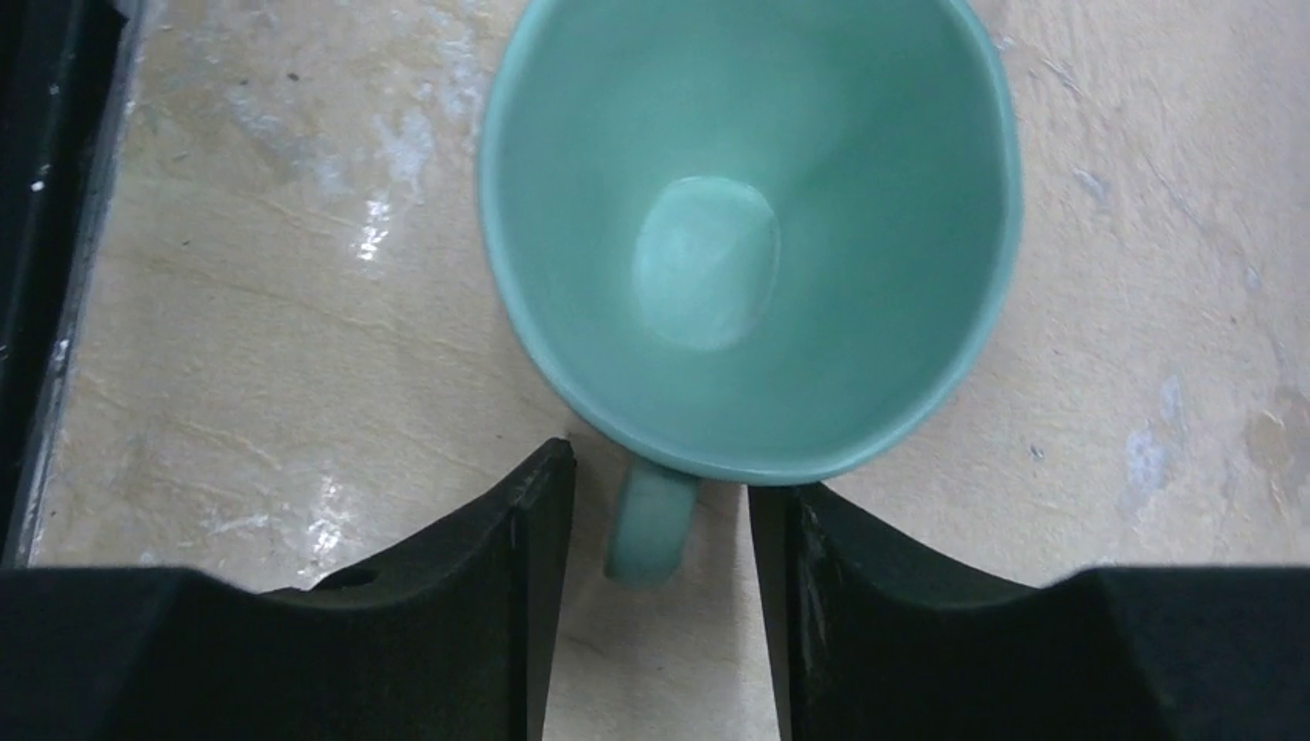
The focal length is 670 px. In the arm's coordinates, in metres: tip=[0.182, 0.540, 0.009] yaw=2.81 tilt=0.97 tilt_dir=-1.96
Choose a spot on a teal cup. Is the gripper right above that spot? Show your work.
Teal cup: pixel (753, 201)
Going straight down, the gripper lands at: (660, 450)
Offset right in the image: about 0.022 m
Offset up in the image: about 0.057 m
Image right, in the arm's axes = (cos(yaw), sin(yaw)) = (cos(2.81), sin(2.81)) = (-0.946, 0.326)
Image up, in the arm's axes = (-sin(yaw), cos(yaw)) = (-0.326, -0.946)
Move = offset right * image right + offset up * image up = 0.022 * (-0.946, 0.326) + 0.057 * (-0.326, -0.946) = (-0.039, -0.047) m
Goal = tip + move = (0.182, 0.540) + (-0.039, -0.047) = (0.143, 0.493) m
Length of the move = sqrt((-0.039)^2 + (-0.047)^2) = 0.061 m
Lined up (within 0.02 m)? 0.061 >= 0.02, so no
